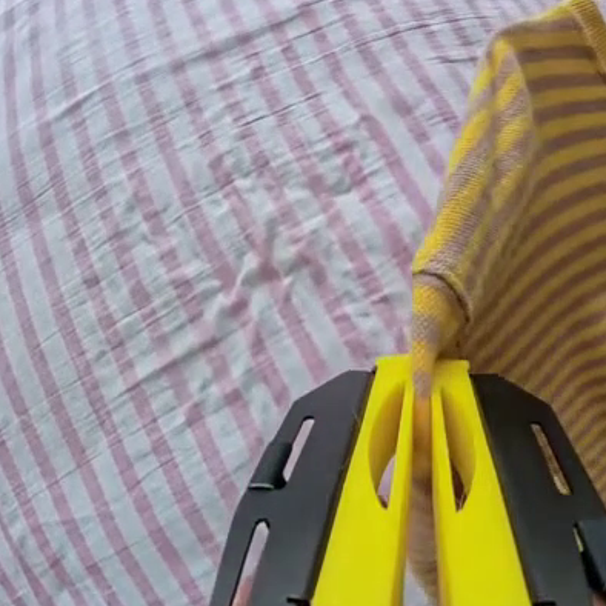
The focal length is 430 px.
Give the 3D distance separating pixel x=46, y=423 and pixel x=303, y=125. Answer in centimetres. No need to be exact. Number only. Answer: 30
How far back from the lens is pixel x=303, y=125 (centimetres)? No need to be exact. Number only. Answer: 34
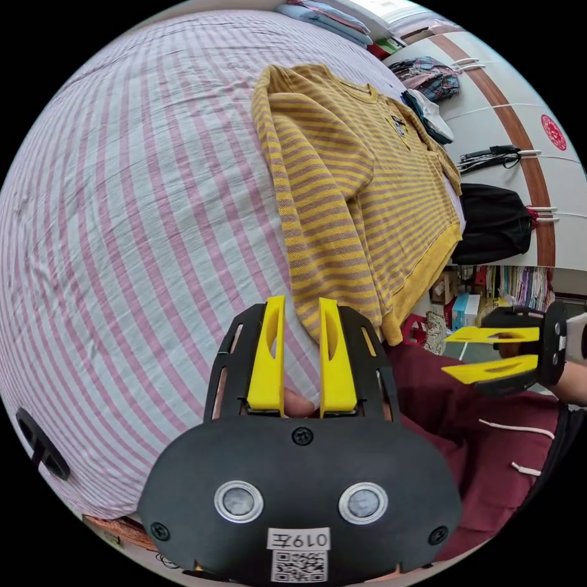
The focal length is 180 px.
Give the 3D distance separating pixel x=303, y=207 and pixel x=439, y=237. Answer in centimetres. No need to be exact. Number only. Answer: 44
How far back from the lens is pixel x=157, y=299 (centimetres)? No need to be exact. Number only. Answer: 14
